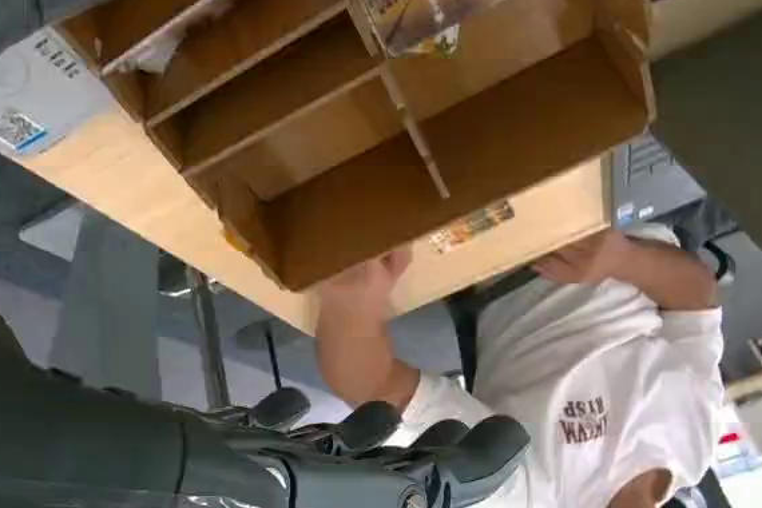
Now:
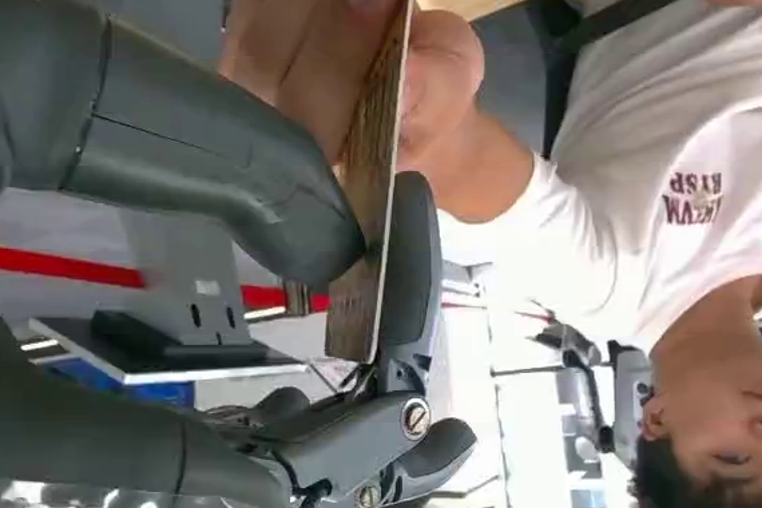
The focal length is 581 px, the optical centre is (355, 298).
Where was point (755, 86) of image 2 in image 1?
[609, 331]
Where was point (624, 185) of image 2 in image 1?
[526, 413]
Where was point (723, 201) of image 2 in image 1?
[608, 417]
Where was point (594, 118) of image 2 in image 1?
[496, 362]
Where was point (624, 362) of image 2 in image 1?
out of view
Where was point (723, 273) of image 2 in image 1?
[625, 473]
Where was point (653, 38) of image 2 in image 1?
[525, 301]
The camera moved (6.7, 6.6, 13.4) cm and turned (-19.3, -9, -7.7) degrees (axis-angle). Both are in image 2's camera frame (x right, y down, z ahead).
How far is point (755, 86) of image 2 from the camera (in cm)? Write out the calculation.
Same point in image 1: (609, 331)
Lens distortion: small
With the camera's turn undone = (609, 331) rotated by (19.3, 9, 7.7) degrees = (743, 171)
Disparity in y = 171 - 86 = 85 px
Pixels from centre = 171 - 298 = -127 px
Depth = (focal length * move down - pixels from centre * move ahead) / disparity = (581 * 6.6 - (-127) * 13.4) / 85 = (3834.6 - (-1701.8)) / 85 = 5536.4 / 85 = 65.1 cm
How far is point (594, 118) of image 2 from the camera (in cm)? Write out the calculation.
Same point in image 1: (496, 362)
Lens distortion: small
With the camera's turn undone = (496, 362) rotated by (19.3, 9, 7.7) degrees = (604, 189)
Disparity in y = 189 - 118 = 71 px
Pixels from centre = 189 - 298 = -109 px
Depth = (focal length * move down - pixels from centre * move ahead) / disparity = (581 * 6.6 - (-109) * 13.4) / 71 = (3834.6 - (-1460.6)) / 71 = 5295.2 / 71 = 74.6 cm
